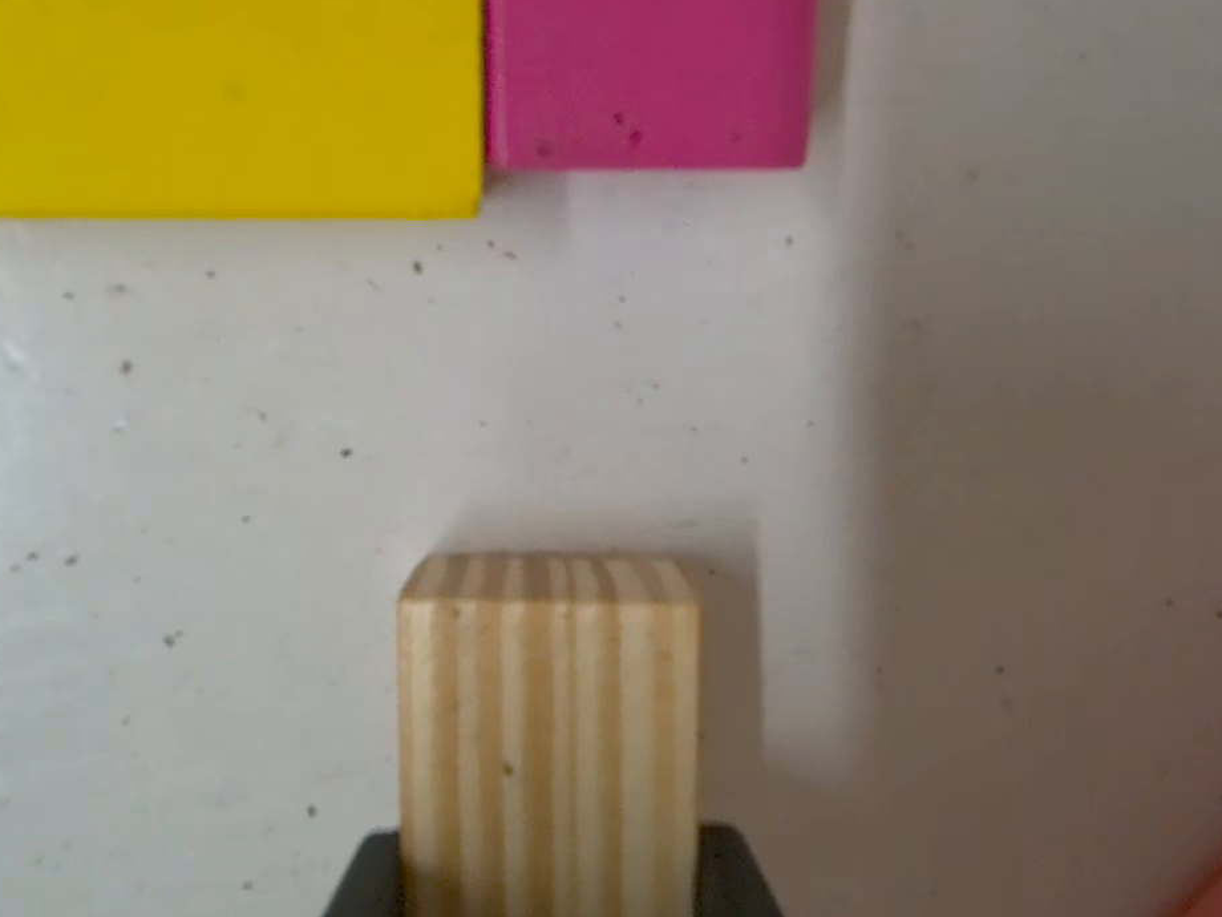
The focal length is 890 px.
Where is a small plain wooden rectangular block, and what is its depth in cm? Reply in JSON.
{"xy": [543, 650], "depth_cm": 8.4}
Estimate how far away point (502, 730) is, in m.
0.084
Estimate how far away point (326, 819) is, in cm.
10.8
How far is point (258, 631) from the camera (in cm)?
10.0
